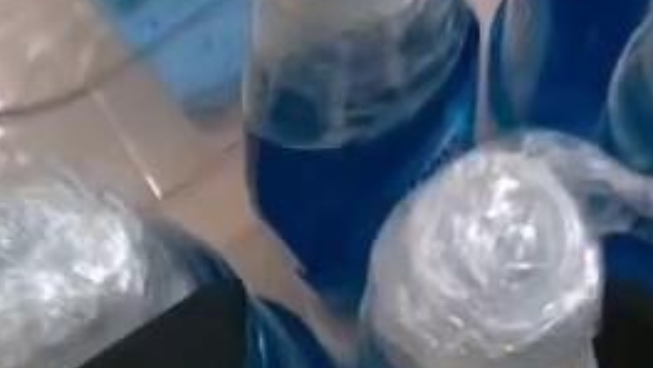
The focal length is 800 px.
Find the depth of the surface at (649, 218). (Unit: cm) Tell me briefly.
Seen from the camera, the surface at (649, 218) lies at a depth of 14.1 centimeters.
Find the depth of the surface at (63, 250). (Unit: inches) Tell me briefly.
The surface at (63, 250) has a depth from the camera of 3.8 inches.
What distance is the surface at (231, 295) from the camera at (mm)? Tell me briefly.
The distance between the lens and the surface at (231, 295) is 100 millimeters.
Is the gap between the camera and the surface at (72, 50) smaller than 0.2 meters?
no
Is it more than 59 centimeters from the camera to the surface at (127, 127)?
no
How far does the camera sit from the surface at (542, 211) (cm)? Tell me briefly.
The surface at (542, 211) is at a depth of 9.4 centimeters.
